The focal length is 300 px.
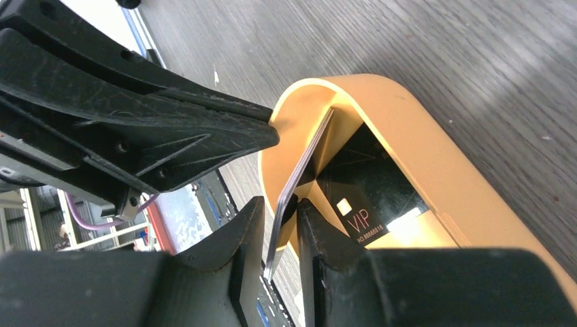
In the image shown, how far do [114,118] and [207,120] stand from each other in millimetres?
40

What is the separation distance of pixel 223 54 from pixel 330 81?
0.191m

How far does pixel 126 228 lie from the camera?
3551mm

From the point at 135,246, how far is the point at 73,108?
4045mm

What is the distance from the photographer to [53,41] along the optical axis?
0.391ft

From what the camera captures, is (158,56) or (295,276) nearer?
(295,276)

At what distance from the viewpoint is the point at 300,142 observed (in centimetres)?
17.6

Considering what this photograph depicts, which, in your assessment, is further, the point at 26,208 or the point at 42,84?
the point at 26,208

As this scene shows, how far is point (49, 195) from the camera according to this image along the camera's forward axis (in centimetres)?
356.4

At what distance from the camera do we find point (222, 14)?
26.4cm

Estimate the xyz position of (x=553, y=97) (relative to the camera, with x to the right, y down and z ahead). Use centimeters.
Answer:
(8.9, -2.3, 9.7)

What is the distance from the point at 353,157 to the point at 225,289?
11.7cm

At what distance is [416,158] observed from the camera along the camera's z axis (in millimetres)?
106

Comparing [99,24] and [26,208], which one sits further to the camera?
[26,208]

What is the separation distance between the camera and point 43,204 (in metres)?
3.500

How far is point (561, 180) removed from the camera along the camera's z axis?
0.100 m

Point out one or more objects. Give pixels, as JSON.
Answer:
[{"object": "white card", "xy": [294, 178]}]

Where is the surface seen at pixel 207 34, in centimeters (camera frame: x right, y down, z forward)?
(-7.9, -13.5, 29.8)
